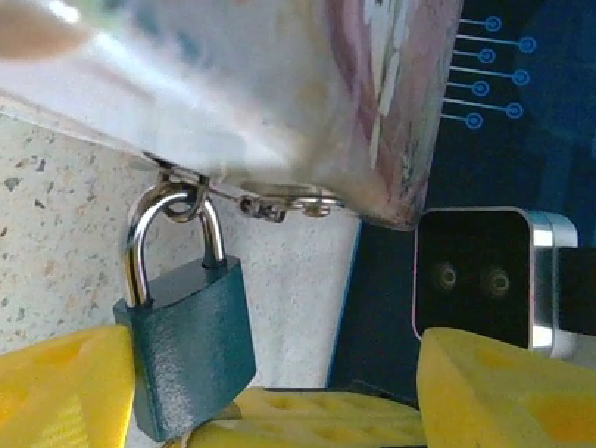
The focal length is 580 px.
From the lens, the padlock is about 9.9 cm away.
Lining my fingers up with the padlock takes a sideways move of 1.5 cm to the left.
